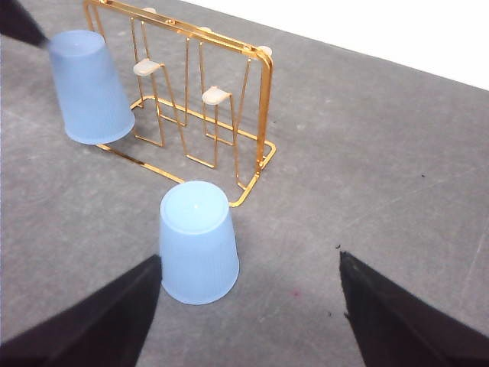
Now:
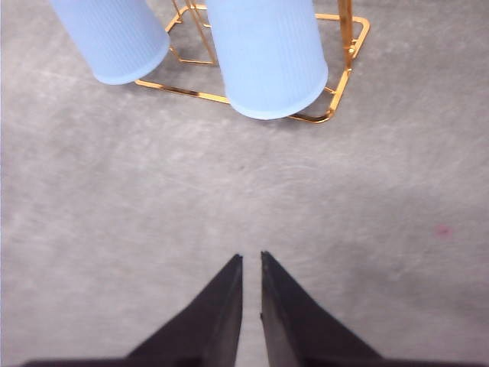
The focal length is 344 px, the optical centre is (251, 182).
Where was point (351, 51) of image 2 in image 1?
[260, 164]
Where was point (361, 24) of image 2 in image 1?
[271, 147]
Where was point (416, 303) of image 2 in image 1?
[271, 339]
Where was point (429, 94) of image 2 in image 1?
[303, 204]
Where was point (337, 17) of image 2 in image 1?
[255, 138]
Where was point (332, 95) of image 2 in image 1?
[243, 190]
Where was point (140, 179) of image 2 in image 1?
[82, 221]
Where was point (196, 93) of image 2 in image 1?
[144, 164]
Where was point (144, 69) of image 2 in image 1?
[110, 139]
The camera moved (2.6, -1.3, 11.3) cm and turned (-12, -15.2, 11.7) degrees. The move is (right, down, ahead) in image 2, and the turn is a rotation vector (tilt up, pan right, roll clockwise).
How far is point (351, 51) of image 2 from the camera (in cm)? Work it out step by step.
In image 1: (260, 164)
Lens distortion: small
With the camera's turn undone = (260, 164) rotated by (12, 15.2, -11.7) degrees = (344, 76)
Disparity in y = 76 - 51 = 25 px
Pixels from centre = 76 - 182 = -106 px
Depth = (focal length * move down - pixels from centre * move ahead) / disparity = (344 * (-1.3) - (-106) * 11.3) / 25 = (-447.2 - (-1197.8)) / 25 = 750.6 / 25 = 30.0 cm
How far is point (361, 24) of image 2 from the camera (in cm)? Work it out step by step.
In image 1: (271, 147)
Lens distortion: small
With the camera's turn undone = (271, 147) rotated by (12, 15.2, -11.7) degrees = (353, 54)
Disparity in y = 54 - 24 = 30 px
Pixels from centre = 54 - 182 = -128 px
Depth = (focal length * move down - pixels from centre * move ahead) / disparity = (344 * (-1.3) - (-128) * 11.3) / 30 = (-447.2 - (-1446.4)) / 30 = 999.2 / 30 = 33.3 cm
